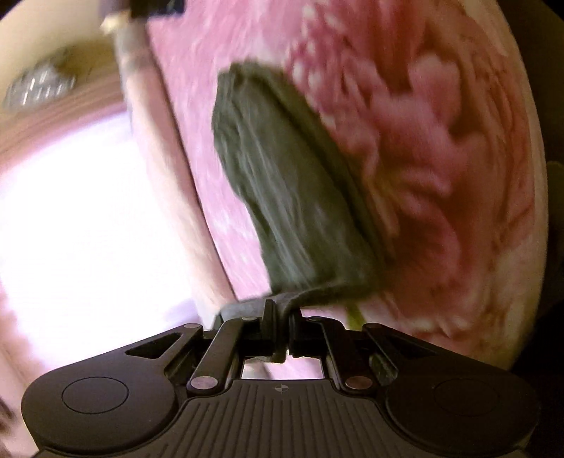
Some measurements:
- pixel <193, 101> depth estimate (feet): 1.7
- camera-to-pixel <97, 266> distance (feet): 4.5
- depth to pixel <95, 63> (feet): 4.2
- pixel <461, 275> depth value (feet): 0.5
